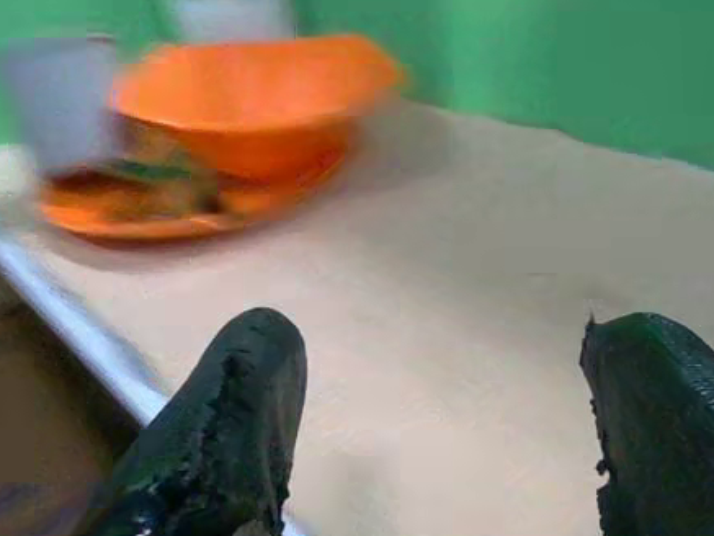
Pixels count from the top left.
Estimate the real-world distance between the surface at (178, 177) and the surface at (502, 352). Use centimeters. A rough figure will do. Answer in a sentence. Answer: Measured in 3D, the distance from the surface at (178, 177) to the surface at (502, 352) is 29 centimeters.
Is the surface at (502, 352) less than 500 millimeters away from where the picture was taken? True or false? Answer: True.
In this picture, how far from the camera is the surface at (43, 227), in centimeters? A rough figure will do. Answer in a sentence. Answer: Measured from the camera, the surface at (43, 227) is 45 centimeters away.
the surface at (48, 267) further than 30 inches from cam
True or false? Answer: False.
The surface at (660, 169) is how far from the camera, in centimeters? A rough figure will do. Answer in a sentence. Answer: Looking through the camera, the surface at (660, 169) is about 39 centimeters away.
